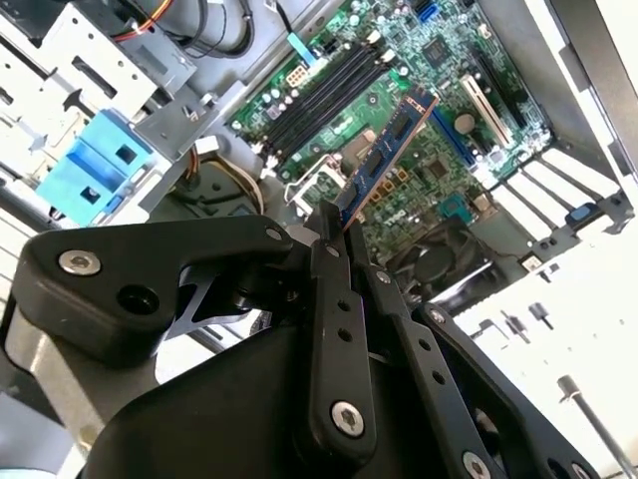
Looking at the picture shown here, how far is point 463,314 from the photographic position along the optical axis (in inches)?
13.10

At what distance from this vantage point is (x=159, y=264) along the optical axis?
0.080 metres

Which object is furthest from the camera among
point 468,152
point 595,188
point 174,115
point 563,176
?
point 468,152

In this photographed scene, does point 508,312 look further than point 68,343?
Yes

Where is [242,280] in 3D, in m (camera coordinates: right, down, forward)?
(-0.020, 0.011, 0.104)

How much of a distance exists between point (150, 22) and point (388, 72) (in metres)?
0.212

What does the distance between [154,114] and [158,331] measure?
0.873 feet

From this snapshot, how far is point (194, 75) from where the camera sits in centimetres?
38.5

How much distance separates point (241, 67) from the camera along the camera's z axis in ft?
1.262

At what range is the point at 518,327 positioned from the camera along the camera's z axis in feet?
1.805

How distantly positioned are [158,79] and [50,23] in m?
0.095

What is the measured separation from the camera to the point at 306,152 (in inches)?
16.36

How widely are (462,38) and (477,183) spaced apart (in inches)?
5.91

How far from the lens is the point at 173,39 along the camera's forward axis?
0.323 m

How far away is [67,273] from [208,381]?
31mm

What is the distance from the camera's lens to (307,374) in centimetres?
7.1

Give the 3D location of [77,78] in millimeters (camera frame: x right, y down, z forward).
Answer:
(-149, -99, 242)

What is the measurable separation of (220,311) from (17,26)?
0.242 meters

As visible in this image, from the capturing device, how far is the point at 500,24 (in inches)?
13.20

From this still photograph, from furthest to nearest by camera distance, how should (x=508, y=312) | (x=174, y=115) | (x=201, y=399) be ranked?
1. (x=508, y=312)
2. (x=174, y=115)
3. (x=201, y=399)

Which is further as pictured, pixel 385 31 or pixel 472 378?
pixel 385 31

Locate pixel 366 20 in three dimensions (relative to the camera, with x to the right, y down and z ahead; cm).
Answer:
(4.4, -19.8, 35.5)

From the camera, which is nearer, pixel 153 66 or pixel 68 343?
pixel 68 343
